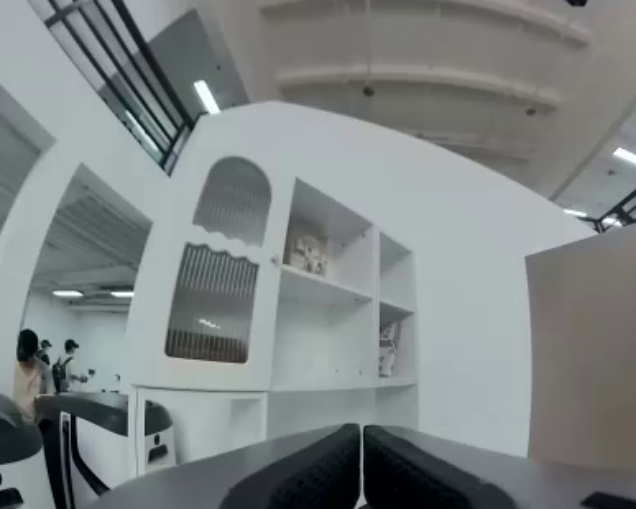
**Estimate depth: point (530, 153).**
In this image, the depth of point (530, 153) is roughly 448 centimetres.

**How far would I have to move to get from point (163, 209) to point (530, 153) in a straight line?**
The straight-line distance between point (163, 209) and point (530, 153) is 689 centimetres.

**How far into the scene is point (390, 381), counting from the camera?**
The camera depth at point (390, 381) is 78 centimetres.

**Tell me: point (327, 325) or point (137, 191), which is nearer the camera?**
In the depth comparison of point (327, 325) and point (137, 191), the closer one is point (327, 325).

**Let me know the depth of point (163, 209).**
Point (163, 209) sits 54 centimetres from the camera.

